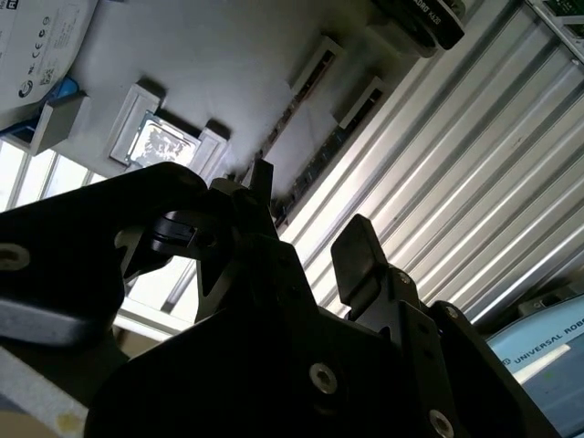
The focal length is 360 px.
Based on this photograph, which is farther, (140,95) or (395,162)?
(395,162)

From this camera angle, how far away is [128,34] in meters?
0.208

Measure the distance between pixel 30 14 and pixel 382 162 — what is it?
215 mm

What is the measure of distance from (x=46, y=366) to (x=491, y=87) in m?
0.277

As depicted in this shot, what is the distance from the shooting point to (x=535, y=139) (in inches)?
10.27

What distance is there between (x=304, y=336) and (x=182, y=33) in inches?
7.95

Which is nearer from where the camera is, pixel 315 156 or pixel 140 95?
pixel 140 95

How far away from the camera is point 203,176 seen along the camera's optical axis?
24.4 cm

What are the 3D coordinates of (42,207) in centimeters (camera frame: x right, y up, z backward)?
(-5.5, 0.2, -7.9)

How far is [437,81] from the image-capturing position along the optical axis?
238 mm

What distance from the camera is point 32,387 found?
5.9 cm

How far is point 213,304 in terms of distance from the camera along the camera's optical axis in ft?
0.326

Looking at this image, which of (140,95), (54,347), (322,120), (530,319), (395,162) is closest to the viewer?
(54,347)

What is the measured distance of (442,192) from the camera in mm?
278

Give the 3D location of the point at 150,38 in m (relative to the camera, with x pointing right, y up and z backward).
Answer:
(-0.082, 0.105, -0.209)

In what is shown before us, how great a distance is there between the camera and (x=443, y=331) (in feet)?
0.359

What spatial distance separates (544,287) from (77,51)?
411 millimetres

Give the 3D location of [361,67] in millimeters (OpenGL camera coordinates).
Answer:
(44, 94, -225)

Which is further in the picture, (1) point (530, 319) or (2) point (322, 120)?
(1) point (530, 319)

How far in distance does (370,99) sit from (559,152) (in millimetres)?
163

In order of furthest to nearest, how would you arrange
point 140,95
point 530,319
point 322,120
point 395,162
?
point 530,319
point 395,162
point 322,120
point 140,95

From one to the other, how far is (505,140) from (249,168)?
18.7 cm

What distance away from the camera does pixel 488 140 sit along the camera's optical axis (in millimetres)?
260
